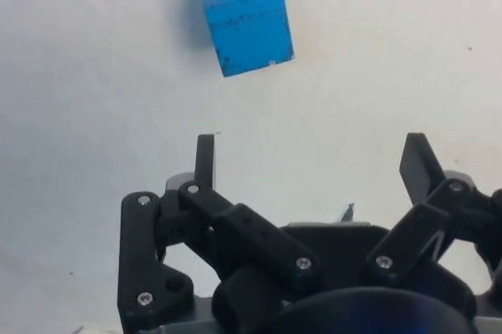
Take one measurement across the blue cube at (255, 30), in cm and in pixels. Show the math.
Physical size ≈ 4.9 cm
Edge pixels: (212, 39), (288, 25)
Size in pixels = √((288 - 212)² + (39 - 25)²) = 77 px
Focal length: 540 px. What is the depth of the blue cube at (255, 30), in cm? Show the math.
Depth = focal length · physical size / size in pixels = 540 · 4.9 / 77 = 34.4 cm
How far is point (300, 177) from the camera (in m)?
0.492
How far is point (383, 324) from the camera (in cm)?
11.3
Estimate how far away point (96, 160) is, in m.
0.463
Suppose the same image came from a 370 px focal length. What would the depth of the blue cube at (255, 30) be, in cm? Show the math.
Depth = focal length · physical size / size in pixels = 370 · 4.9 / 77 = 23.5 cm
